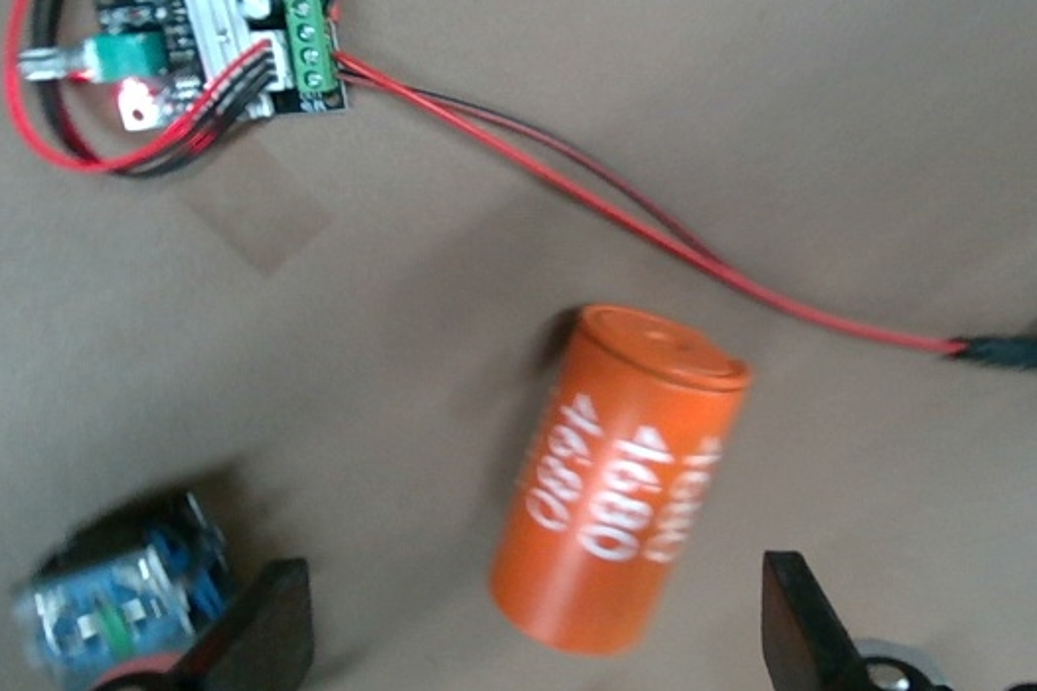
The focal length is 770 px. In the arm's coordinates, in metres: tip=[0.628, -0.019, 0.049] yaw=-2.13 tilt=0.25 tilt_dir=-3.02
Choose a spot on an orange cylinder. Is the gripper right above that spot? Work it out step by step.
Orange cylinder: at (623, 480)
Going straight down, the gripper lands at: (529, 506)
Offset right in the image ≈ 0.021 m
Offset up in the image ≈ 0.010 m
Image right, in the arm's axes = (cos(yaw), sin(yaw)) = (cos(-2.13), sin(-2.13)) = (-0.531, -0.848)
Image up, in the arm's axes = (-sin(yaw), cos(yaw)) = (0.848, -0.531)
Move = offset right × image right + offset up × image up = 0.021 × (-0.531, -0.848) + 0.010 × (0.848, -0.531) = (-0.003, -0.023) m
New position = tip + move = (0.628, -0.019) + (-0.003, -0.023) = (0.625, -0.042) m
Distance to move = √((-0.003)² + (-0.023)²) = 0.023 m
Lined up (within 0.02 m)? 0.023 ≥ 0.02, so no
